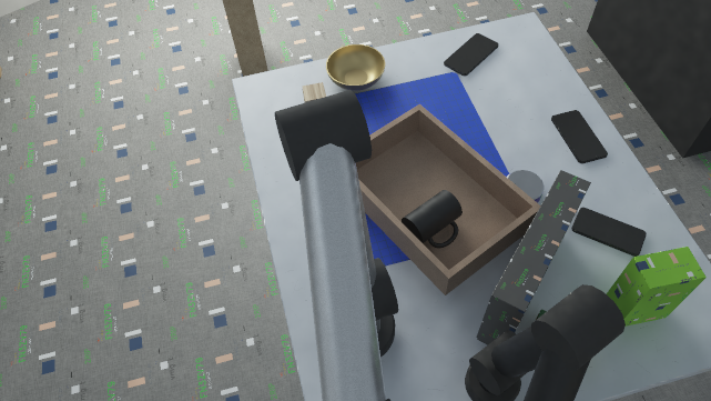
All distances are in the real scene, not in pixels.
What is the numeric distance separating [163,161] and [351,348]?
1.756 meters

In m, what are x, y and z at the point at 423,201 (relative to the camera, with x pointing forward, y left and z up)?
(1.304, -0.151, -0.003)

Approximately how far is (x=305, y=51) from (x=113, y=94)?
836 mm

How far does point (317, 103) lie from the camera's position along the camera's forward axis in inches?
31.40

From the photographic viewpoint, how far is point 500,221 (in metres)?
1.265

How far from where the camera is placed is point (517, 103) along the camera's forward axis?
1.468 m

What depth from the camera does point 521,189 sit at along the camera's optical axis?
50.11 inches

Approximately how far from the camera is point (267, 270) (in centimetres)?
195.9

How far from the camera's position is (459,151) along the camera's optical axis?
4.320 ft

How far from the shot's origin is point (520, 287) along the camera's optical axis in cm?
96.7

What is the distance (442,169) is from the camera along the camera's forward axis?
4.440 ft

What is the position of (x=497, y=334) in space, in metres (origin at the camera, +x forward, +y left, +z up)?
(1.056, -0.259, -0.245)

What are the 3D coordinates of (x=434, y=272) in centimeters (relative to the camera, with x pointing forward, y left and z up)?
(115.5, -15.7, -14.4)

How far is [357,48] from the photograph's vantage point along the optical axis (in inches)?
60.93

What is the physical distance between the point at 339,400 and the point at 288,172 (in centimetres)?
77.1

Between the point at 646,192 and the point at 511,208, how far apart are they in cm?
31.0
